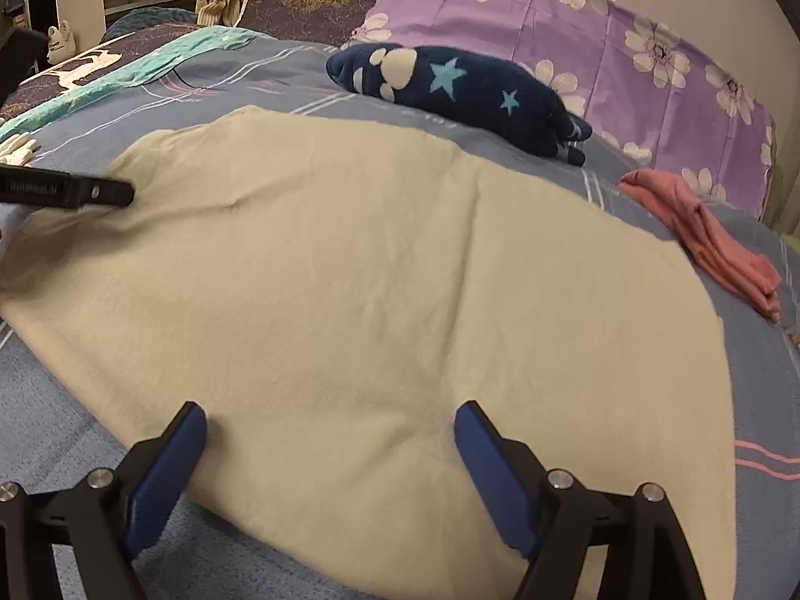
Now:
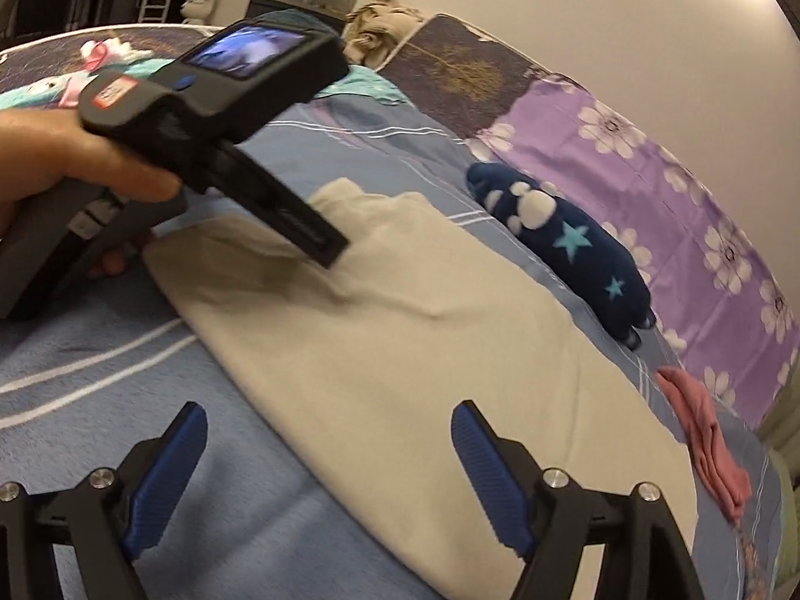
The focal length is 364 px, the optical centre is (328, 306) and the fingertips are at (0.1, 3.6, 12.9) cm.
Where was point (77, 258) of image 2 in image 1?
out of view
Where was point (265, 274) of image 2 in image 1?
[56, 250]
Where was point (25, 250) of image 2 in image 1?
out of view
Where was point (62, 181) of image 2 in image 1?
out of view
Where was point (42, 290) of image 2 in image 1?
out of view
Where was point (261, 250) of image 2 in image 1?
[50, 231]
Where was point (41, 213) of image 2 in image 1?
out of view
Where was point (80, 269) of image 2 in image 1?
out of view
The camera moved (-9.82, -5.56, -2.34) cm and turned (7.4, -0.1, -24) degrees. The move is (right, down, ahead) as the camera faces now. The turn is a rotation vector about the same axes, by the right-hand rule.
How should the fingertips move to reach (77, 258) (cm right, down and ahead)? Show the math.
Same point in image 1: out of view, so can't triangulate
Estimated depth: about 13.9 cm
Right of the camera: about -11.8 cm
Down from the camera: about -2.3 cm
Offset = (right, down, depth) - fingertips = (-11.8, -2.3, 13.9) - (0.1, 3.6, 12.9) = (-11.9, -5.9, 1.0) cm
Between the fingers? no
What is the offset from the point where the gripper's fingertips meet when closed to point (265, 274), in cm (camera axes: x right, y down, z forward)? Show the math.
Same point in image 1: (56, 250)
Lens distortion: too large to triangulate
Estimated depth: about 20.3 cm
Right of the camera = (x - centre x) * depth / focal length = (265 - 328) * 20.3 / 364 = -3.5 cm
Down from the camera = (y - centre y) * depth / focal length = (274 - 306) * 20.3 / 364 = -1.8 cm
Offset = (right, down, depth) - fingertips = (-3.5, -1.8, 20.3) - (0.1, 3.6, 12.9) = (-3.6, -5.4, 7.4) cm
Between the fingers? no
